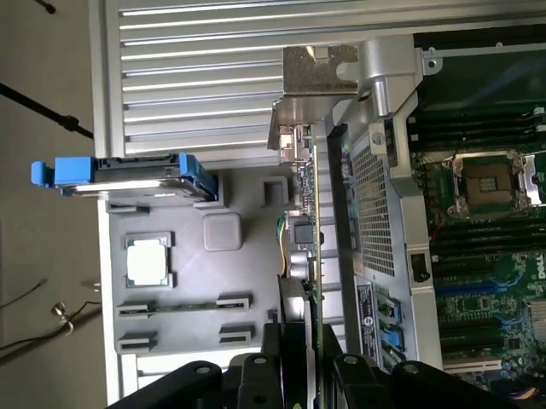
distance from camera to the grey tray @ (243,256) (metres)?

roughly 0.40 m

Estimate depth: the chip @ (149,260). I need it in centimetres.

roughly 38 cm

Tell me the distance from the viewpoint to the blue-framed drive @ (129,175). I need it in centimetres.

roughly 25 cm

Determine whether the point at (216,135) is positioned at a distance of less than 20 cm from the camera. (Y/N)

N

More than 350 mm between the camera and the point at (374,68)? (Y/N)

N

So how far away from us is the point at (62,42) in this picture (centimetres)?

roughly 131 cm

